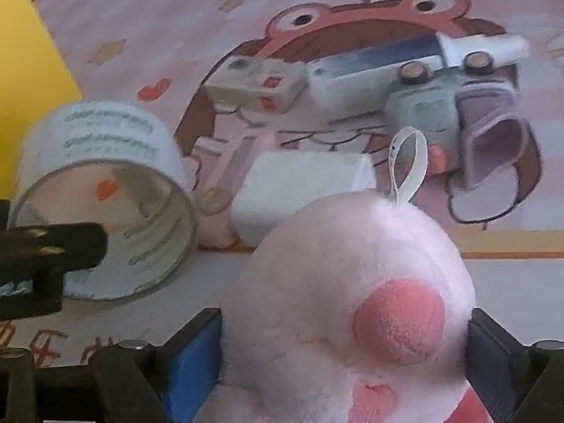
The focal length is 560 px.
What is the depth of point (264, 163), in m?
0.244
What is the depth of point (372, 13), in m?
0.368
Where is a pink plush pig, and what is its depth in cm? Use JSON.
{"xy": [358, 325], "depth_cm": 11.0}
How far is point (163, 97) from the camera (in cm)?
35.3
